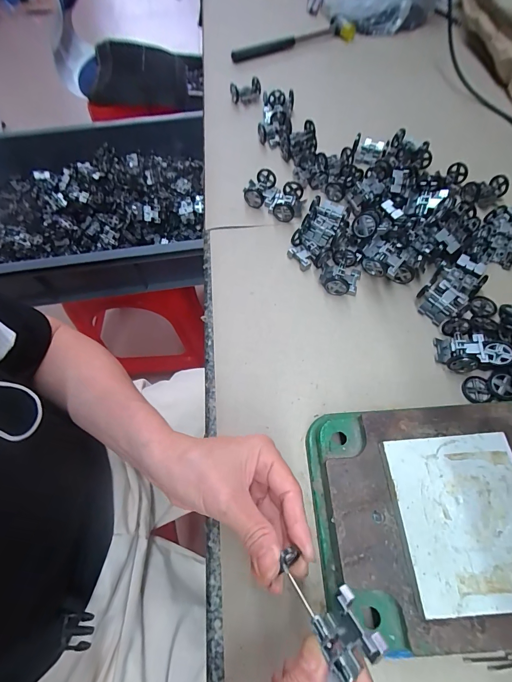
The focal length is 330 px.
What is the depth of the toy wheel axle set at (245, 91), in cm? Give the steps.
Edges: (229, 90), (261, 90)
Physical size ≈ 5.3 cm
Size in the image = 261 − 229 = 32 px
Depth = focal length × physical size / size in the image = 330 × 5.3 / 32 = 54.7 cm
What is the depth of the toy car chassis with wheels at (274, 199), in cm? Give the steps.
Edges: (244, 188), (301, 215)
Physical size ≈ 8.3 cm
Size in the image = √((301 − 244)² + (215 − 188)²) = 63 px
Depth = focal length × physical size / size in the image = 330 × 8.3 / 63 = 43.5 cm
